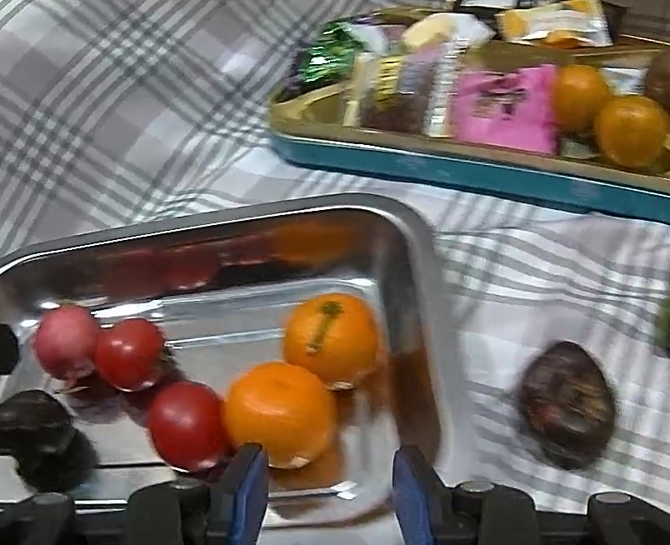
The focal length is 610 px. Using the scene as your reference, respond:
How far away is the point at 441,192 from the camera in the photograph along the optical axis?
34.7 centimetres

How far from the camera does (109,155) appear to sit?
1.258 ft

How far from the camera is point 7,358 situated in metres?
0.175

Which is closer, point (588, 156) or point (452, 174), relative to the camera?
point (588, 156)

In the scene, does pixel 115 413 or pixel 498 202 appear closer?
pixel 115 413

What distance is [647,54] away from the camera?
14.79 inches

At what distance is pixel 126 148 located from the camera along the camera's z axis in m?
0.389

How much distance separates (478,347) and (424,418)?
0.170ft

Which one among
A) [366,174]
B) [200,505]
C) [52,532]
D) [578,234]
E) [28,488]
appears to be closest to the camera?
[52,532]

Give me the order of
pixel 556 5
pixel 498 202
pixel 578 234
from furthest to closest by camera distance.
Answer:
pixel 556 5 → pixel 498 202 → pixel 578 234

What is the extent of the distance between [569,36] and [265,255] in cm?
27.1

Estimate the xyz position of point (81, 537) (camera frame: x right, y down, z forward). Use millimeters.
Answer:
(-38, 40, 82)

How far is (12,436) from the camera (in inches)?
8.89

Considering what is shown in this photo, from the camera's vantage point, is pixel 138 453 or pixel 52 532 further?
pixel 138 453

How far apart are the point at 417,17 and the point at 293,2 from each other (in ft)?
0.324

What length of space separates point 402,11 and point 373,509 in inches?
16.08

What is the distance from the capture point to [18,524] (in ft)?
0.247

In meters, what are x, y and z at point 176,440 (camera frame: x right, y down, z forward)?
(-0.059, 0.062, 0.222)

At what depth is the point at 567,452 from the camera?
203mm

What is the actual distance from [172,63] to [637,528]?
399mm

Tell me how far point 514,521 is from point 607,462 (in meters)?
0.153

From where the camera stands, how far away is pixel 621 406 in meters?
0.226

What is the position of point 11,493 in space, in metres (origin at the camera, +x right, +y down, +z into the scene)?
(-0.146, 0.098, 0.239)
